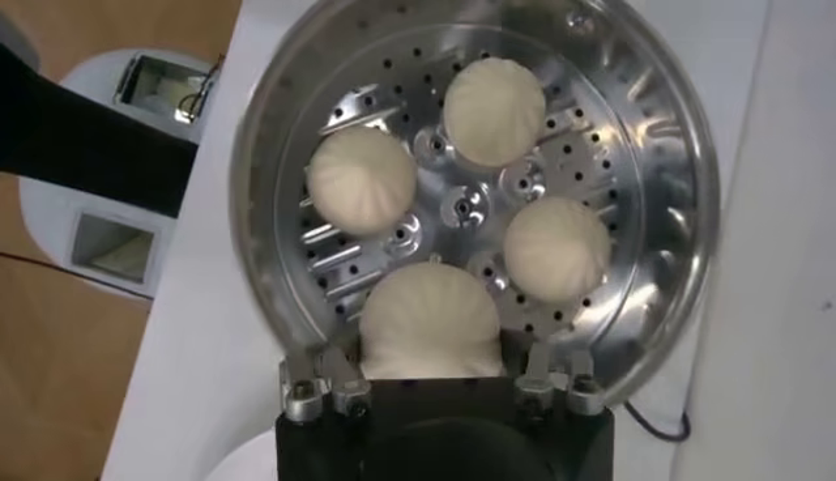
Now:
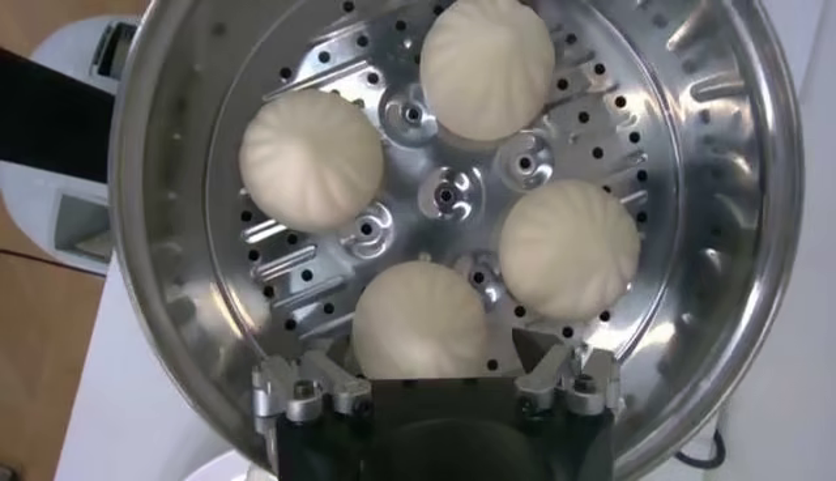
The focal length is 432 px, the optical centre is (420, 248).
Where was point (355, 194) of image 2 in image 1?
[397, 206]
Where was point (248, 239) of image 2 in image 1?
[307, 241]
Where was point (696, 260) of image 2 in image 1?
[655, 259]
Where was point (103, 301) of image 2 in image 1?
[155, 301]
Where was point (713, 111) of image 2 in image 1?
[664, 146]
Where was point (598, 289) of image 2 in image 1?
[581, 282]
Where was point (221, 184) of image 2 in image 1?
[287, 198]
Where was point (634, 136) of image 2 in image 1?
[606, 163]
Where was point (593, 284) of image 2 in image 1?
[577, 277]
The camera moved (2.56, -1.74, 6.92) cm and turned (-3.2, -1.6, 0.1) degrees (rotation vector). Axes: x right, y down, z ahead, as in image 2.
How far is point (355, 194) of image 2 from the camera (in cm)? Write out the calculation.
In image 1: (397, 206)
Lens distortion: small
With the camera's turn undone = (397, 206) rotated by (3.2, 1.6, -0.1) degrees = (409, 182)
Shift in x = 409 - 355 = 54 px
Pixels from centre = 409 - 420 = -11 px
Depth = (focal length * move right - pixels from centre * move ahead) / shift = (432 * 2.56 - (-11) * 6.92) / 54 = (1105.92 - (-76.12)) / 54 = 1182.04 / 54 = 21.9 cm
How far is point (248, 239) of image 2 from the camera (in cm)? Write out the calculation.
In image 1: (307, 241)
Lens distortion: small
With the camera's turn undone = (307, 241) rotated by (3.2, 1.6, -0.1) degrees = (320, 217)
Shift in x = 320 - 248 = 72 px
Pixels from centre = 320 - 420 = -100 px
Depth = (focal length * move right - pixels from centre * move ahead) / shift = (432 * 2.56 - (-100) * 6.92) / 72 = (1105.92 - (-692)) / 72 = 1797.92 / 72 = 25.0 cm
